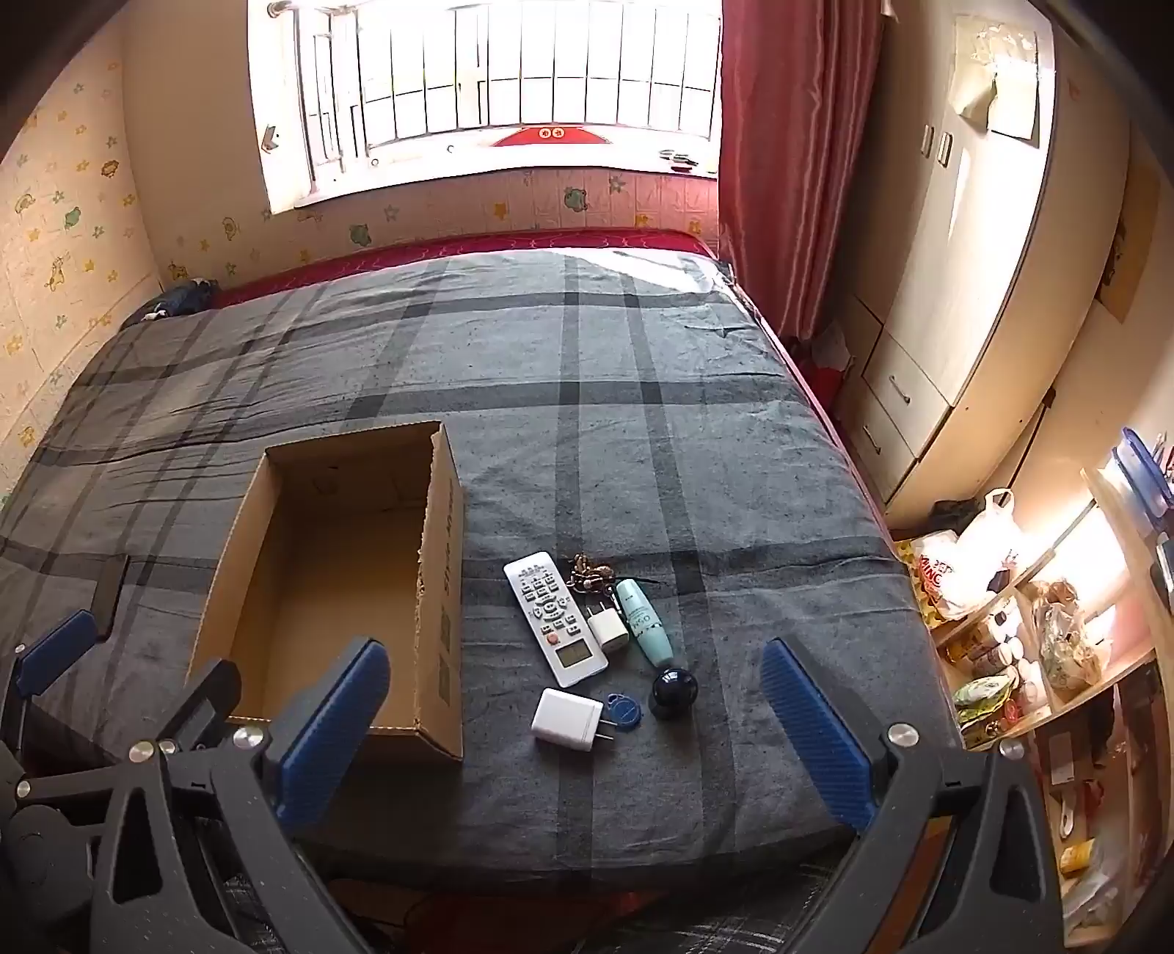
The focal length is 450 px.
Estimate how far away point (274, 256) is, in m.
1.124
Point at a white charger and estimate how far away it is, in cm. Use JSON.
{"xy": [569, 720], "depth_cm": 33.0}
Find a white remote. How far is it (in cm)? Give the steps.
Location: (564, 637)
Edges: (531, 629), (577, 606)
Span in pixels = √((577 - 531)² + (629 - 606)²) = 51 px
Physical span ≈ 4.7 cm
Distance from the camera = focal length × physical span / span in pixels = 450 × 4.7 / 51 = 41.5 cm
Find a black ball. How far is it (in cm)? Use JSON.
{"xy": [674, 687], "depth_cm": 33.4}
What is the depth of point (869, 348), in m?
1.107
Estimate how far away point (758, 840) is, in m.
0.274
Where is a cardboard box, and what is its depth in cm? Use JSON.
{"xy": [348, 528], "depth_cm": 47.8}
